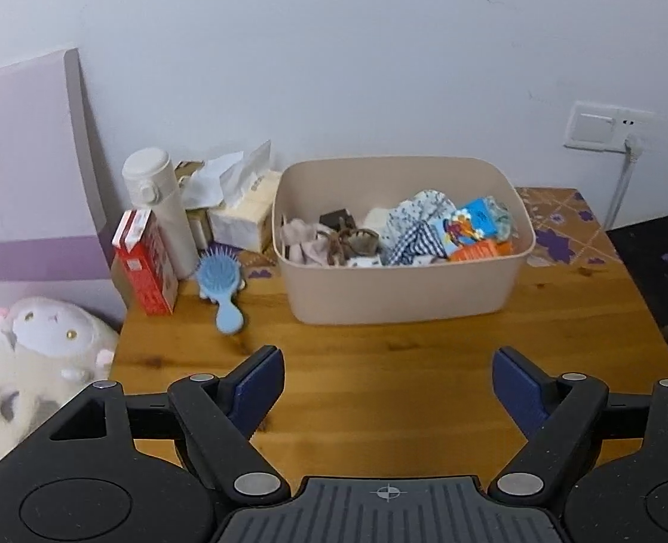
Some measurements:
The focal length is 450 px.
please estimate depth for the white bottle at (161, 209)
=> ~51.5 cm.
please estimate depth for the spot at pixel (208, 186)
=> ~62.8 cm.
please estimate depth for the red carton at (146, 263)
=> ~49.3 cm.
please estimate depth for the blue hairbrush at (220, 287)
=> ~56.5 cm.
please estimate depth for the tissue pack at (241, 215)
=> ~59.8 cm.
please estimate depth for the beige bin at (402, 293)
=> ~48.3 cm.
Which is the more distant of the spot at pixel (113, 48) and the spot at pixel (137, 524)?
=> The spot at pixel (113, 48).
